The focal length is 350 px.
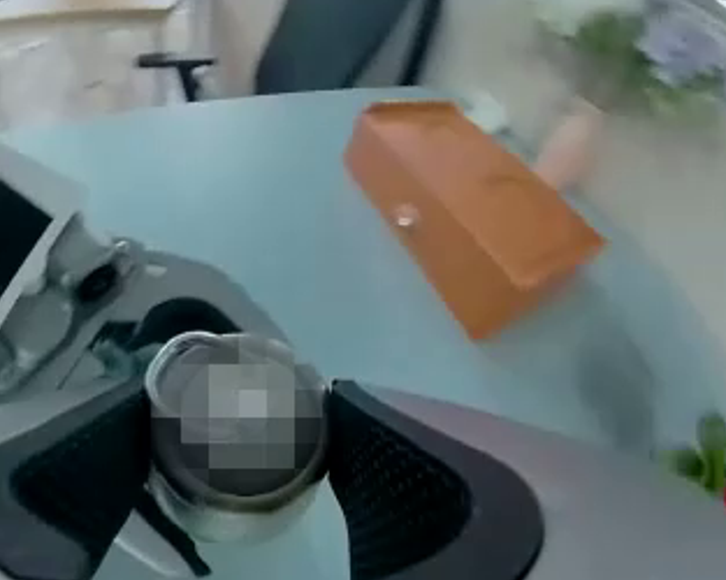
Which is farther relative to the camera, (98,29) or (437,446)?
(98,29)

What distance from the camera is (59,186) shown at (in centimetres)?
8.6

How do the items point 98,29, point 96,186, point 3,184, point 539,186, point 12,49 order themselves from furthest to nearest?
point 12,49, point 98,29, point 539,186, point 96,186, point 3,184

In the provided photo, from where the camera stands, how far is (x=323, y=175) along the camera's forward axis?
38.9 centimetres

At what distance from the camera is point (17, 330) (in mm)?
83

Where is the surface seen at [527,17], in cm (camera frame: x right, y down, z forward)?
(31.0, -42.4, 48.1)

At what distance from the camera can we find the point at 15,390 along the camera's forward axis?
0.086 meters

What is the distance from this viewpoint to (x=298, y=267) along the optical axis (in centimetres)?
30.2

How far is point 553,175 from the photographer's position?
51.0 centimetres

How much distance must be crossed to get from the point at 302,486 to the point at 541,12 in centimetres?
56.8

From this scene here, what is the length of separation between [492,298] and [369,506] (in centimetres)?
21.7

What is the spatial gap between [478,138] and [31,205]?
0.420 metres

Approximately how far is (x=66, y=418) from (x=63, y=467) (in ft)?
0.038

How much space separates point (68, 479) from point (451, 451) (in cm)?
8.5

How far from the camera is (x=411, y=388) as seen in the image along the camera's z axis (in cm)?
27.3

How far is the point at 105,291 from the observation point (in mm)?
118

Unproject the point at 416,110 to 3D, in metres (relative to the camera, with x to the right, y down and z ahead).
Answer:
(0.071, -0.202, 0.379)

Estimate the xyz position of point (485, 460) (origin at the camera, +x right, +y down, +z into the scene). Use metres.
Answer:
(0.027, 0.036, 0.075)

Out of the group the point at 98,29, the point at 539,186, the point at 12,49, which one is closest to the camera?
the point at 539,186

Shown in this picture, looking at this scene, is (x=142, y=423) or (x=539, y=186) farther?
(x=539, y=186)

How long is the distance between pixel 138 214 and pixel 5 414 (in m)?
0.273

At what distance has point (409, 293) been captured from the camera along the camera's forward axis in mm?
326

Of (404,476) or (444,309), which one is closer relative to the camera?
(404,476)
